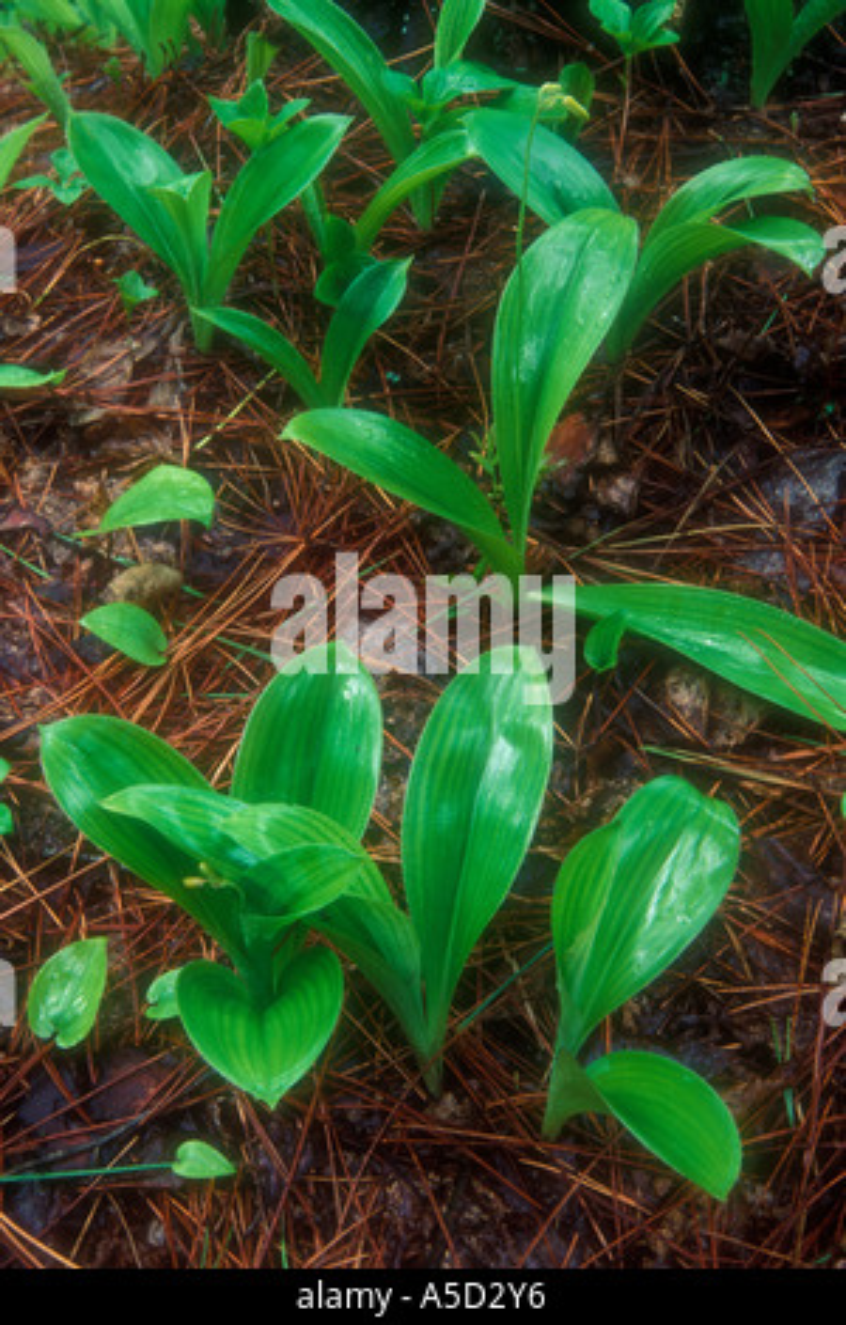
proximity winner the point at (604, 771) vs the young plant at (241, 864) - the young plant at (241, 864)
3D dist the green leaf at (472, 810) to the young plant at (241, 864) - 0.120 m
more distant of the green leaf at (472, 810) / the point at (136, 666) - the point at (136, 666)
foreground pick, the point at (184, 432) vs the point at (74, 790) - the point at (74, 790)
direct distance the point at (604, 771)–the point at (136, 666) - 0.270 m
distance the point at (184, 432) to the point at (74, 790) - 0.323 m
